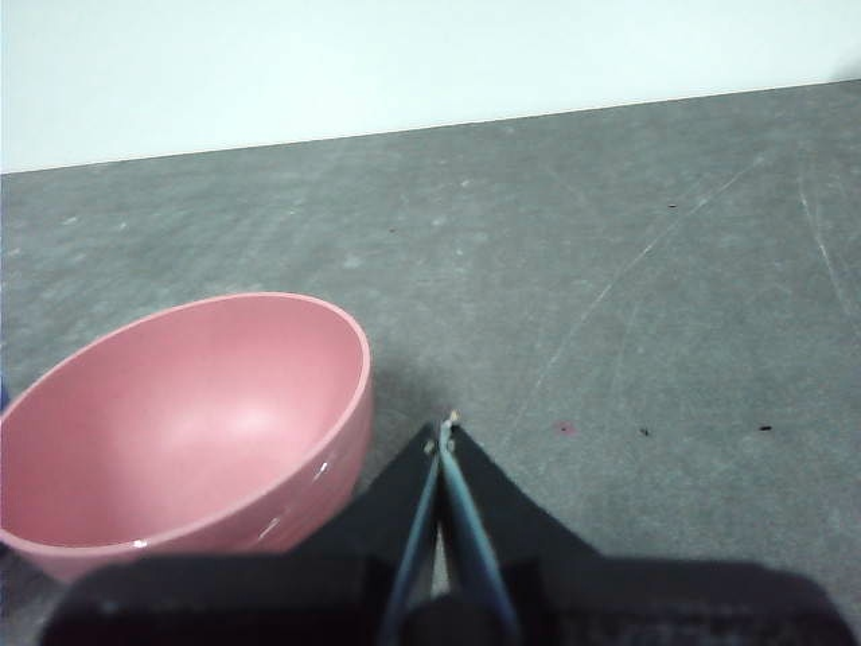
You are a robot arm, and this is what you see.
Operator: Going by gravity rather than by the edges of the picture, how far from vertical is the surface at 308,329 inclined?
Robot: Approximately 18°.
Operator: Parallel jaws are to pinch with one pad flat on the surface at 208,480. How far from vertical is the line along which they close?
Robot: Approximately 26°.
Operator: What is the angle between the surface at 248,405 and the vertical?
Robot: Approximately 35°.
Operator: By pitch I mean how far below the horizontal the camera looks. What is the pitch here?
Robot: Approximately 34°.
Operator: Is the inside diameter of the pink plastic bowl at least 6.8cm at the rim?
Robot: Yes.
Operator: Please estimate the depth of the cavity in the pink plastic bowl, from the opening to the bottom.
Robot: Approximately 7.7cm.
